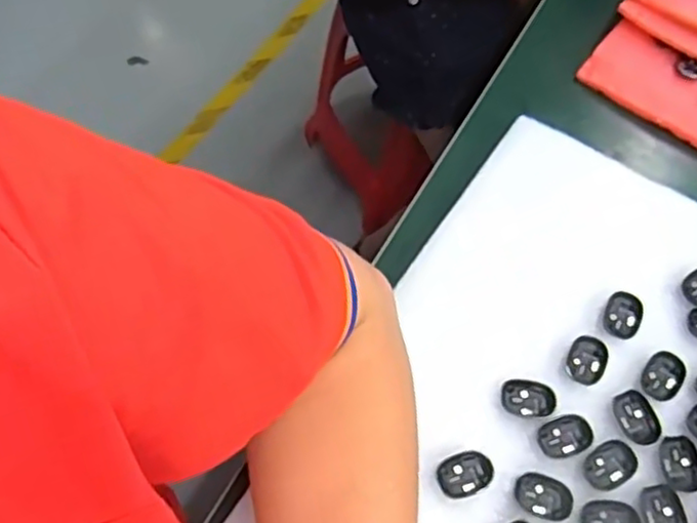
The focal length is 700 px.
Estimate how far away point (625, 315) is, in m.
0.38
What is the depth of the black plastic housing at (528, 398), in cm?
36.0
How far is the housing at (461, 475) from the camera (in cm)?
34.0
